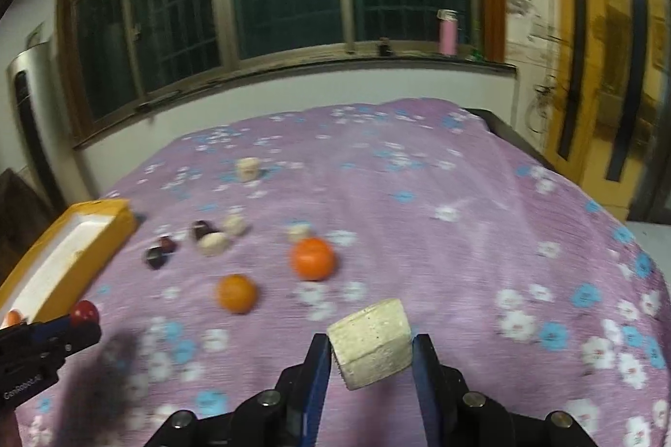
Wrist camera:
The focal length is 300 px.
The scene depth at the beige chunk located at (371, 341) is 109mm.
The breadth of the beige chunk located at (371, 341) is about 31mm.
Of the flowered purple cloth and the pink bottle, the shallower in depth is the flowered purple cloth.
